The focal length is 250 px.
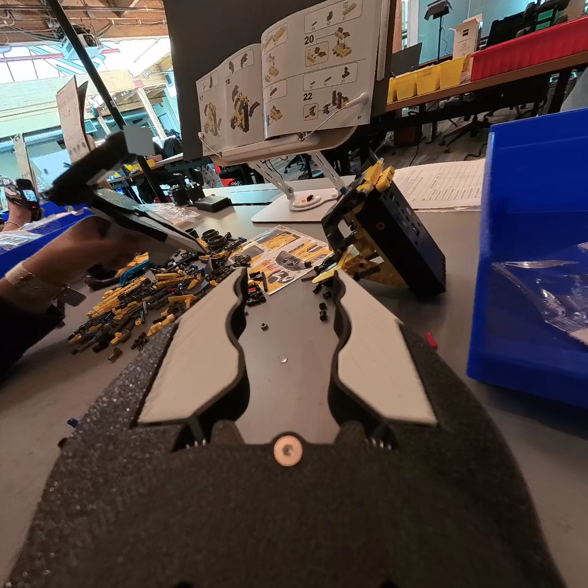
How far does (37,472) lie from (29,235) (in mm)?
546

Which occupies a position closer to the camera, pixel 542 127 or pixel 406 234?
pixel 406 234

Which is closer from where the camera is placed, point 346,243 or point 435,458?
point 435,458

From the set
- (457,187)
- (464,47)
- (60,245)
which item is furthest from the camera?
(464,47)

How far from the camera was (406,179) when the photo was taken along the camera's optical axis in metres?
0.49

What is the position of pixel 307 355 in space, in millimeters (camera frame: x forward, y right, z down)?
(226, 12, 56)

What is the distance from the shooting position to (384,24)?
26.6 centimetres

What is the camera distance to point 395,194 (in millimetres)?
219

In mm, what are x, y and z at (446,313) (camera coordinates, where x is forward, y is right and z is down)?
(221, 137, 17)

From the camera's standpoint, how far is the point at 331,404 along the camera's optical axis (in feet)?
0.28

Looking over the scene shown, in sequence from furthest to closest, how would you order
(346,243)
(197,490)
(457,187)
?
(457,187) → (346,243) → (197,490)

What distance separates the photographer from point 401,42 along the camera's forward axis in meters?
4.07

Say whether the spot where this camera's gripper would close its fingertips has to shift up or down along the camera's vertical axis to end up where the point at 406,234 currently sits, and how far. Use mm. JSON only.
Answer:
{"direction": "up", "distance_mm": 35}

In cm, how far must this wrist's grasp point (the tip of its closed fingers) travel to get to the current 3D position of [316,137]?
28.3

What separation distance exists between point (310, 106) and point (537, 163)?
10.85 inches

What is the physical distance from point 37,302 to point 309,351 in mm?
356

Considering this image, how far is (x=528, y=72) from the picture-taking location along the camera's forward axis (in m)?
1.03

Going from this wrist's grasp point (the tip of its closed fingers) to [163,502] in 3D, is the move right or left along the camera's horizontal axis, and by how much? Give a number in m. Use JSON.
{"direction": "left", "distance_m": 0.024}

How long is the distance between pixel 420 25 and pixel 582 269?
19.008 feet

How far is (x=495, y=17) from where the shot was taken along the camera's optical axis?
3702 mm

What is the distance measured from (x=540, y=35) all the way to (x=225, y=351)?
1717mm

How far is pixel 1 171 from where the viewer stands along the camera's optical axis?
433.5 centimetres

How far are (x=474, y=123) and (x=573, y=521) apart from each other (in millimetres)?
3979

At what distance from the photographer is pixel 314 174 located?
10.884ft

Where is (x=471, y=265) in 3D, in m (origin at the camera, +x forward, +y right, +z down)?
(0.260, 0.187, -0.030)

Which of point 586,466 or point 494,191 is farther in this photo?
point 494,191

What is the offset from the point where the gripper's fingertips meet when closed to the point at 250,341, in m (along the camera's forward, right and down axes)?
(0.106, -0.045, 0.064)
